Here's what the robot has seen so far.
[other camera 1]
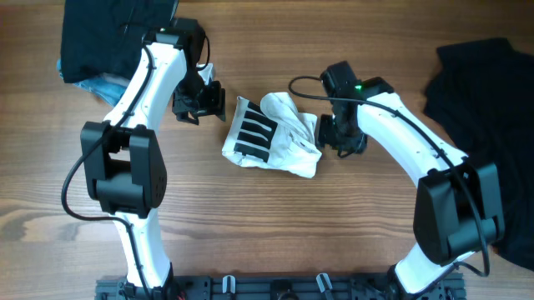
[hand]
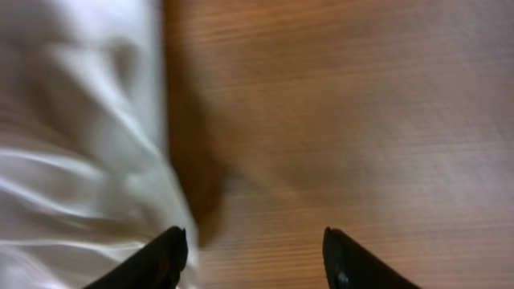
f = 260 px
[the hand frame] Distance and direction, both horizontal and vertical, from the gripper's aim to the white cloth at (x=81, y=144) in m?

left by 0.099 meters / up by 0.009 meters

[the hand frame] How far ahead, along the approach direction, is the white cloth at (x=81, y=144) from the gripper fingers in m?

0.061 meters

